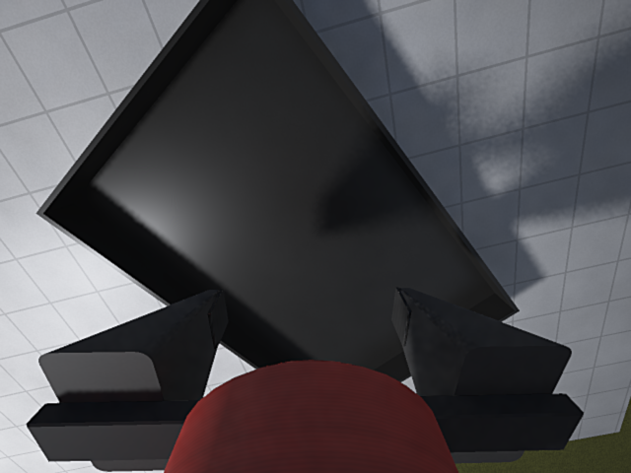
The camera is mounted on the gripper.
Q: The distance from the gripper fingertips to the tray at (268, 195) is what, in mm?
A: About 62 mm
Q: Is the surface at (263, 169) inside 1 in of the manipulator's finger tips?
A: No
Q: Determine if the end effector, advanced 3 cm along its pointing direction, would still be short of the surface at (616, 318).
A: Yes
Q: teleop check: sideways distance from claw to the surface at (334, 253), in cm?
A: Right by 1.4 cm
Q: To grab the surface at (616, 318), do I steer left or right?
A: Right
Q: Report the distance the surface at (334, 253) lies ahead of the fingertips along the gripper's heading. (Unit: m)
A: About 0.044 m
